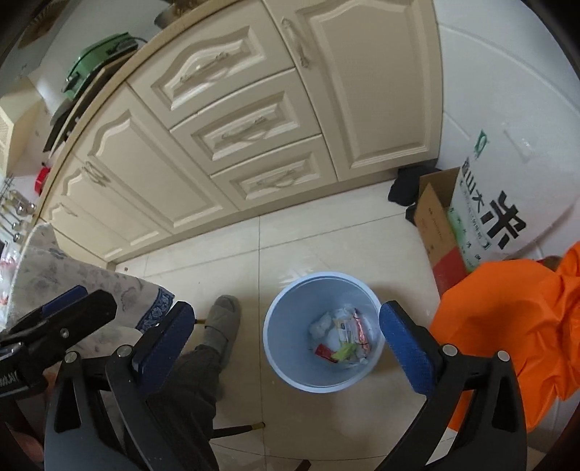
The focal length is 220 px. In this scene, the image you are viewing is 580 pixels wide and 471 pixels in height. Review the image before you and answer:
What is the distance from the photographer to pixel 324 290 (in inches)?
21.03

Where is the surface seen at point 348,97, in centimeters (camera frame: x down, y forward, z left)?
(-38.1, 49.9, -17.1)

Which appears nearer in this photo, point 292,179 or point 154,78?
point 154,78

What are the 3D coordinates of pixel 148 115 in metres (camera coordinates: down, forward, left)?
(-0.353, 0.482, 0.394)

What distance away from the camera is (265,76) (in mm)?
444

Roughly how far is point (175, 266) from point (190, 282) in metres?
0.162

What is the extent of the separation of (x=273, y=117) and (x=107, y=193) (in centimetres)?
75.3

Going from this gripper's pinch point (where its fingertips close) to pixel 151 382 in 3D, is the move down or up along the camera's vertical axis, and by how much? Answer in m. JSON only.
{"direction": "down", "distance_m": 0.019}

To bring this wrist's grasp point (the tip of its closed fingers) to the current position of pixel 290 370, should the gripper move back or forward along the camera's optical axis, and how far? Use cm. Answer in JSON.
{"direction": "forward", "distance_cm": 28.1}

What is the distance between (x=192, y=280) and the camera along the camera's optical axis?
0.942 m

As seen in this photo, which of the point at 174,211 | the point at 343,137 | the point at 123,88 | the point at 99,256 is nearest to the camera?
the point at 123,88

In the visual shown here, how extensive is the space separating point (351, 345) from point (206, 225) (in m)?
0.791

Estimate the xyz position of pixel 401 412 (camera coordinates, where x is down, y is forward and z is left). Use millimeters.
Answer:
(491, 420, -329)

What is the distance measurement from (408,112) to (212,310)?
92.8 cm

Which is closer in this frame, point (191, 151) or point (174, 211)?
point (191, 151)

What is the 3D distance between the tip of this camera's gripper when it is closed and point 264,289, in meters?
0.682

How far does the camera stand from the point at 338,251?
2.502ft

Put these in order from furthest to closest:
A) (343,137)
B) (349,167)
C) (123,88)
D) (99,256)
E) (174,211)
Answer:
(99,256)
(174,211)
(349,167)
(343,137)
(123,88)

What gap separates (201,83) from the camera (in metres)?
0.438

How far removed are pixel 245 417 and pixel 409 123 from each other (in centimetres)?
109.7

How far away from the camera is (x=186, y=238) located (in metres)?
1.077

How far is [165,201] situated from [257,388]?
2.566 ft

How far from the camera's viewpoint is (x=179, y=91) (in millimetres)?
444

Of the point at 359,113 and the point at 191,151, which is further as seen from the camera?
the point at 191,151

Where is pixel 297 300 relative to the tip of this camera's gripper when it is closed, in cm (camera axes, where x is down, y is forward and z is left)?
(11.0, 38.6, -2.9)

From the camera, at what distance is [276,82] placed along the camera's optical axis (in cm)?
46.1

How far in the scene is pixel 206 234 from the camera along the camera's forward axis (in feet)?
3.413
